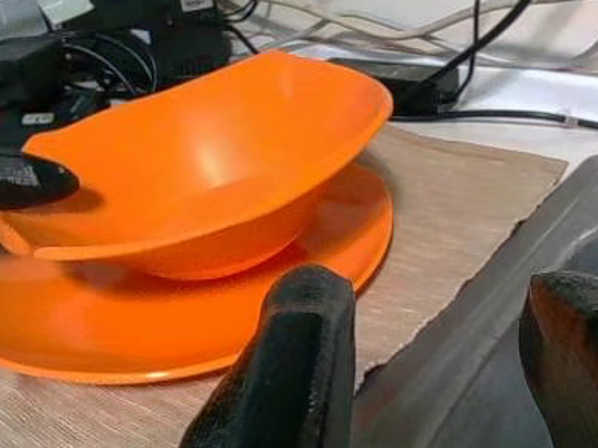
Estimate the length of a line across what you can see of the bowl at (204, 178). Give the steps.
Actual span ≈ 17.1 cm
Edge pixels: (7, 250), (389, 112)
Apparent span = √((389 − 7)² + (250 − 112)²) = 406 px
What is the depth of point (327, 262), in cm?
30.4
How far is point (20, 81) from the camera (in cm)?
47.8
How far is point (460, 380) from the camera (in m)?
0.25
